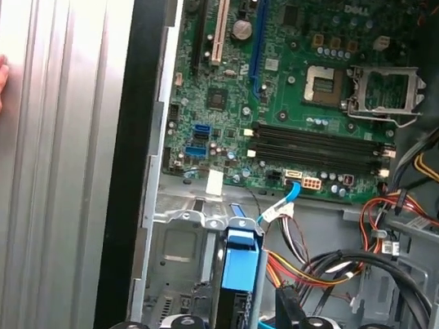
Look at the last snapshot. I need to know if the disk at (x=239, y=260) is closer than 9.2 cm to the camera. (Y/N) N.
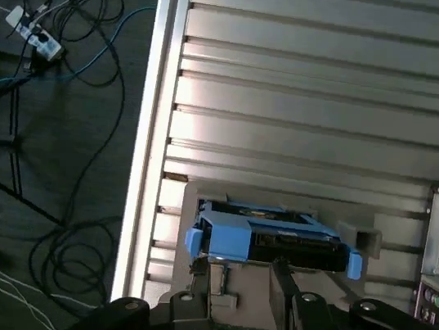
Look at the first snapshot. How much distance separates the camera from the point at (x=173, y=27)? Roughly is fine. Somewhere near 19 cm.
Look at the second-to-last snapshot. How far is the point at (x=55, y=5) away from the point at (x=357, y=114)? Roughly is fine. 35 cm or so.
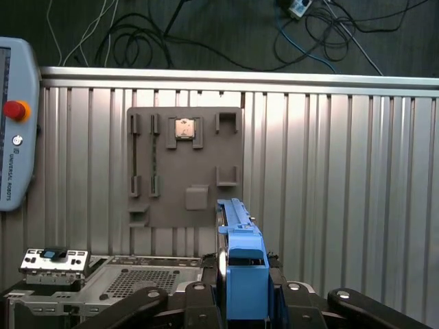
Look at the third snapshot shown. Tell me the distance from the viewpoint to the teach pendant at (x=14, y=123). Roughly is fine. Maybe 45 cm.
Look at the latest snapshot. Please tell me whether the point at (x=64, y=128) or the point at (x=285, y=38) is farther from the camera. The point at (x=285, y=38) is further away.
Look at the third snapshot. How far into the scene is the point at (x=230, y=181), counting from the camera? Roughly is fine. The depth is 48 cm.
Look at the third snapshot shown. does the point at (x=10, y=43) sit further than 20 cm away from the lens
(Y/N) Y.
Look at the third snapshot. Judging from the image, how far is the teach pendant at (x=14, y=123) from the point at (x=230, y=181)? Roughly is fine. Looks like 38 cm.
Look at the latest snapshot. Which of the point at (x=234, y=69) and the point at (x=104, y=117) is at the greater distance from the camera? That's the point at (x=234, y=69).
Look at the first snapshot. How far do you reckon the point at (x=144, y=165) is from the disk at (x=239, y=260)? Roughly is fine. 9 cm
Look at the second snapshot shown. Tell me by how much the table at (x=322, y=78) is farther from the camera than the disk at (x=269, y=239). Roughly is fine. Around 15 cm, I think.
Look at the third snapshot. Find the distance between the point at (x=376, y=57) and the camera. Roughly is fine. About 132 cm.
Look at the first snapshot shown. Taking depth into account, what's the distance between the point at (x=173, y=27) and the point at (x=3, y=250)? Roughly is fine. I'd say 32 cm.
